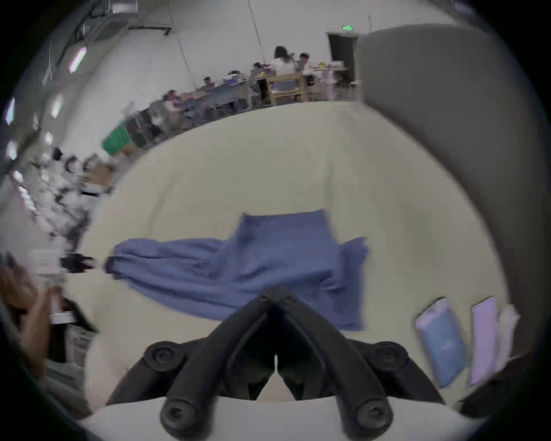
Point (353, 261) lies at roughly 9.6 in from the camera.
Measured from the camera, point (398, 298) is 7.3 in away.
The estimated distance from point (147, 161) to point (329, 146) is 52.4 in.
